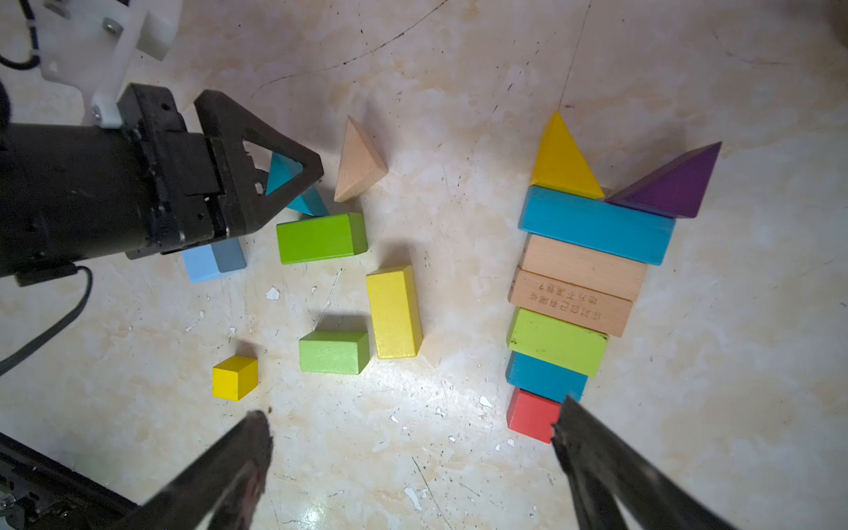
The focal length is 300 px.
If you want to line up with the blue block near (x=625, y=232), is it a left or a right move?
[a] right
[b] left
a

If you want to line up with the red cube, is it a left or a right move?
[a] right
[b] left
a

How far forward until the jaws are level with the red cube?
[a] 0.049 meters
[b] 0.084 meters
b

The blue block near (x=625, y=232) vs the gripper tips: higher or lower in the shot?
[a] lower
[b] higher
b

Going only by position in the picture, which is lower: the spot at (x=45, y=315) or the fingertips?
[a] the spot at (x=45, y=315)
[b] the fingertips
b

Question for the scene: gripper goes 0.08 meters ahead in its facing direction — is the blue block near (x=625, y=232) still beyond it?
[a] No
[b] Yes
b

